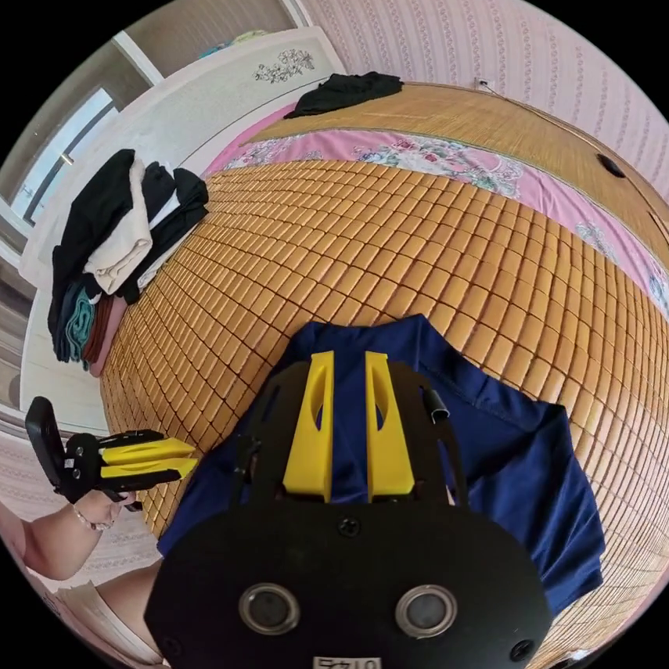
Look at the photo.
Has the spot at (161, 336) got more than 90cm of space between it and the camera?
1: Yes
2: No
2
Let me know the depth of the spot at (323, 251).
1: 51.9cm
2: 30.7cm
2
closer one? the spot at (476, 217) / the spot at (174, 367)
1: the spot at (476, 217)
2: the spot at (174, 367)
1
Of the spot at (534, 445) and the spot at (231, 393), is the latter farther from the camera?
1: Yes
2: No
1
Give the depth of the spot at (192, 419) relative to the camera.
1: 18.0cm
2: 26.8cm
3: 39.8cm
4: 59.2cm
2
